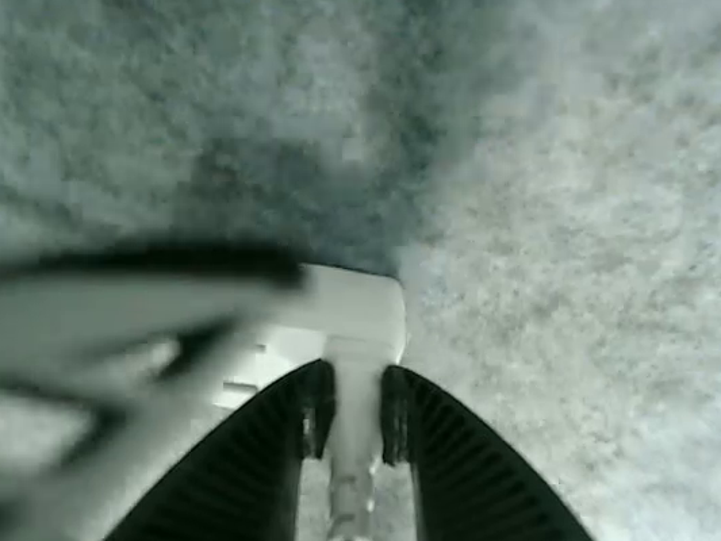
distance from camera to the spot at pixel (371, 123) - 10 cm
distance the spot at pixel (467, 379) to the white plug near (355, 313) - 3 cm
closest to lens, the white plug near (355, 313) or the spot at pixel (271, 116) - the spot at pixel (271, 116)
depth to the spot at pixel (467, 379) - 14 cm
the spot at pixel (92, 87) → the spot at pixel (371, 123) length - 4 cm
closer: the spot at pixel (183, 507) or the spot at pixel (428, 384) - the spot at pixel (183, 507)
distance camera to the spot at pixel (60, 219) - 12 cm
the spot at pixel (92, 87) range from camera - 10 cm
